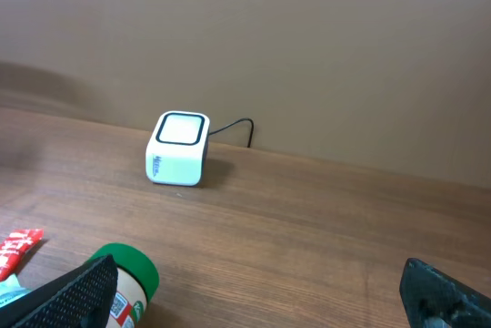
Question: How far to go forward till I'm level with the green lid?
Answer: 118 mm

Question: How far does the green lid sit to either side of the jaws?
Answer: Left by 108 mm

